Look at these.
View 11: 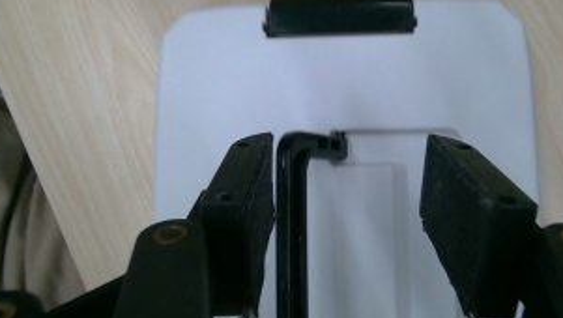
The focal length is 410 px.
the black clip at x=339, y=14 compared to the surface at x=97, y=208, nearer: The black clip at x=339, y=14.
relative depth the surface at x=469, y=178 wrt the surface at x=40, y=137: -15 cm.
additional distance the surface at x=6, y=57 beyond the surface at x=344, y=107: 5 cm.
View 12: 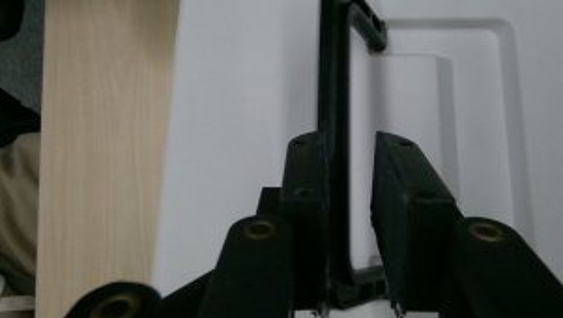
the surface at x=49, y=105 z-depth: 34 cm.
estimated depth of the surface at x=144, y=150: 32 cm.
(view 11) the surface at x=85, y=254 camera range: 22 cm.
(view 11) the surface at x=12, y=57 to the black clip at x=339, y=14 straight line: 18 cm.
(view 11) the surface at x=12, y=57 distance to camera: 23 cm.
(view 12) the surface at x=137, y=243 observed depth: 31 cm.
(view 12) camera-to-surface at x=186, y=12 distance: 17 cm.
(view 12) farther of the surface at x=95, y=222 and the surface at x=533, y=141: The surface at x=95, y=222.
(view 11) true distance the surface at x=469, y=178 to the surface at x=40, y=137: 23 cm.
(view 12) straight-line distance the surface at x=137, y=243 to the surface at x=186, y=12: 20 cm.
